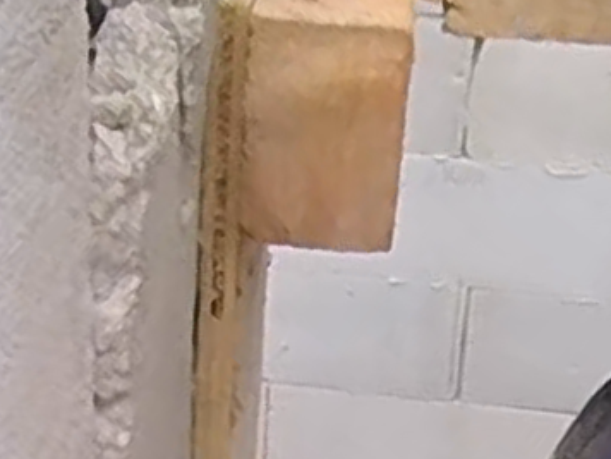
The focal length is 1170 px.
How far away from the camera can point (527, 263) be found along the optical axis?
177.3 centimetres

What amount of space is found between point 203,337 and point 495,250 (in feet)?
4.960

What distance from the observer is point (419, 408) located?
197.5 centimetres

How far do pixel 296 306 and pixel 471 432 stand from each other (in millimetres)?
372

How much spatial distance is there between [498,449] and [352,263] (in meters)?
0.413

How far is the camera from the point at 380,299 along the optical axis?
1.909 meters

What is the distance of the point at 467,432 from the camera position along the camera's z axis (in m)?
1.976

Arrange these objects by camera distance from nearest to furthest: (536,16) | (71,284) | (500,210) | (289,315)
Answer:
1. (71,284)
2. (536,16)
3. (500,210)
4. (289,315)

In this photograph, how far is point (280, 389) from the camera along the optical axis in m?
1.950

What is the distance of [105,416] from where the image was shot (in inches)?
8.28

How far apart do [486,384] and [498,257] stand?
260mm

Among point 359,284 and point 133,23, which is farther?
point 359,284

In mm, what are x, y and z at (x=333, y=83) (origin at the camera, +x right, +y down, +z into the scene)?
(6, -33, 264)

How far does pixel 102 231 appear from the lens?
0.193m

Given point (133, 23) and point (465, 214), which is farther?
point (465, 214)

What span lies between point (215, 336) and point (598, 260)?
4.861ft

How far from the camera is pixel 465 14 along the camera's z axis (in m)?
0.286

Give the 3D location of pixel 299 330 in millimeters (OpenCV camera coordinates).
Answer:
(-9, 165, 1911)

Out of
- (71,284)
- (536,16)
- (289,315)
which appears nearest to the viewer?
(71,284)

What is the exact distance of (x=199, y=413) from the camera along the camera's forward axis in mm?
311

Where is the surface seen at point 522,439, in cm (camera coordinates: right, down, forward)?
(36.5, 35.3, 195.7)

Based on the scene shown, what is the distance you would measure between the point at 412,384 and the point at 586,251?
40.7 centimetres

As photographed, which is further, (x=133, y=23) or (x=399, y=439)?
(x=399, y=439)
